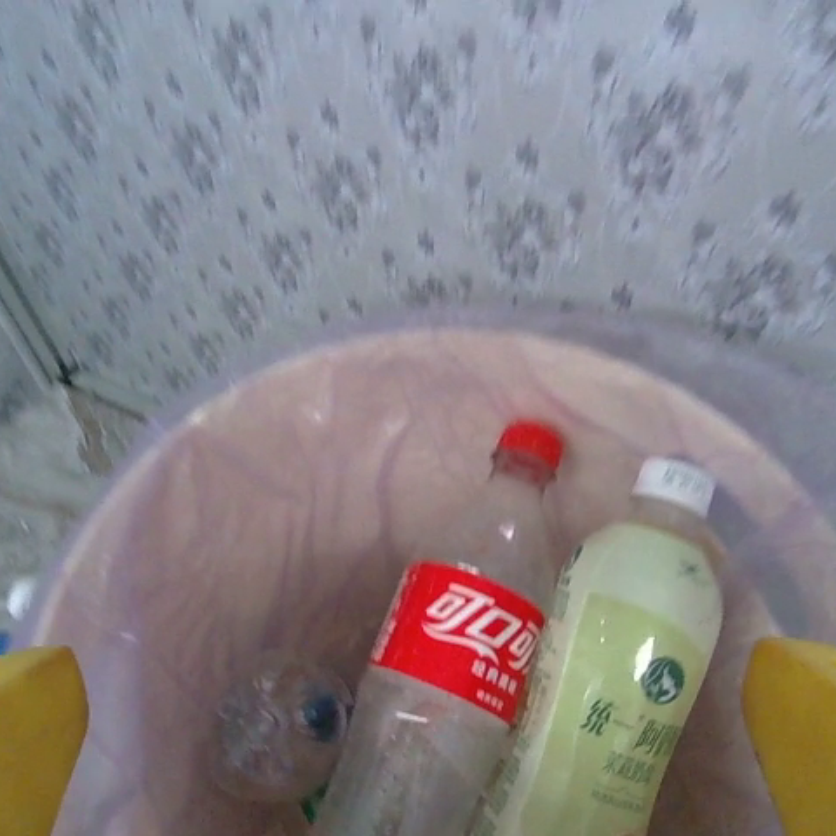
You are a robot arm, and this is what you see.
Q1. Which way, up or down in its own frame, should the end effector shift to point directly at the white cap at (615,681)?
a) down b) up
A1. a)

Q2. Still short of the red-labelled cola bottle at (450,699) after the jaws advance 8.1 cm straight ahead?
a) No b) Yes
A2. b)

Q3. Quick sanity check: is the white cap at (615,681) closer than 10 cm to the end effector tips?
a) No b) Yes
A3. a)

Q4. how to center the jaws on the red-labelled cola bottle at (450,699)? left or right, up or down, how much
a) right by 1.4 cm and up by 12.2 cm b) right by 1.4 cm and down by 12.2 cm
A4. b)

